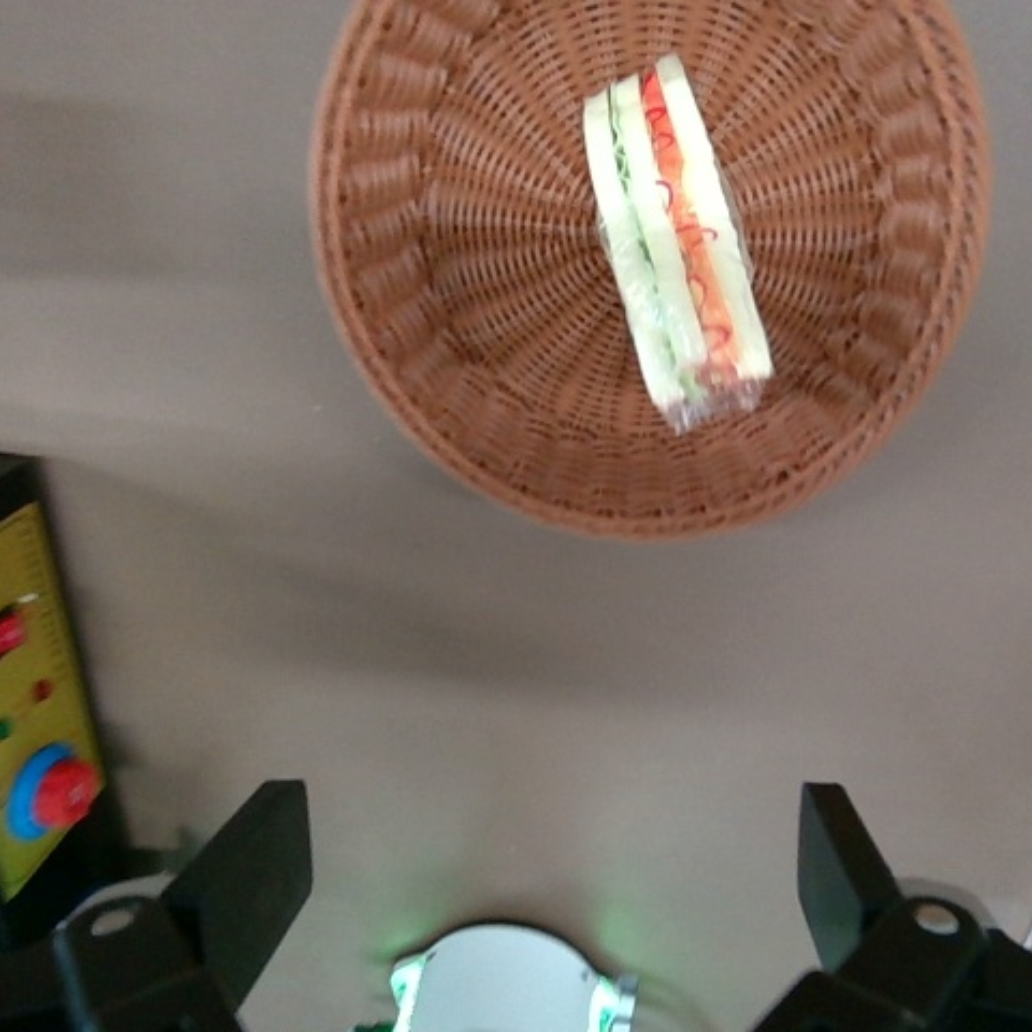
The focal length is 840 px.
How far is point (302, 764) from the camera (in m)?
0.586
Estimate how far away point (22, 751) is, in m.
0.491
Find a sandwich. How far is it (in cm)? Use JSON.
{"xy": [671, 237], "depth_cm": 32.9}
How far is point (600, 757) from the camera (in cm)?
57.1
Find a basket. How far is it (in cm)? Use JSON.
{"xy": [446, 282], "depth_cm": 42.2}
